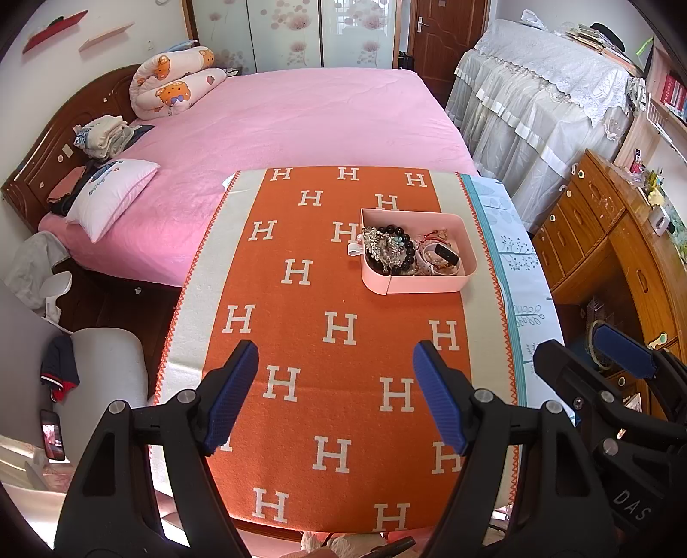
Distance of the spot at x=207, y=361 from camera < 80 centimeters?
yes
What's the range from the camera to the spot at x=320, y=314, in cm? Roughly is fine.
38
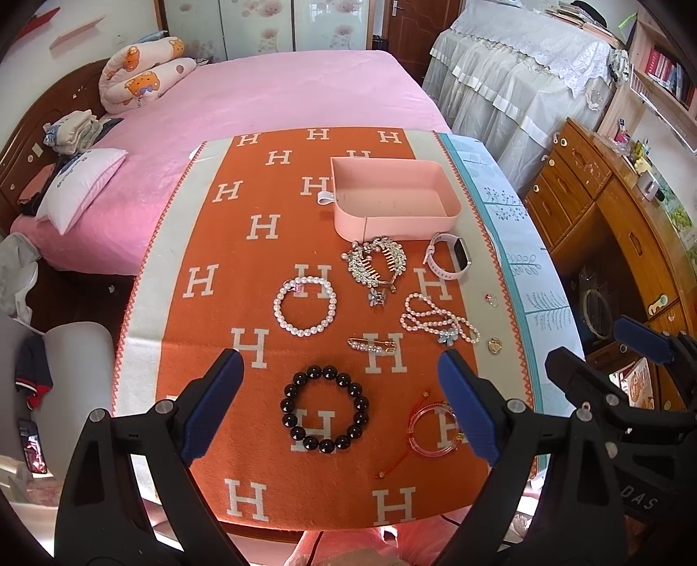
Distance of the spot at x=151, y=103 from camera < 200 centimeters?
yes
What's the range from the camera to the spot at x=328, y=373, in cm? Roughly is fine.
26
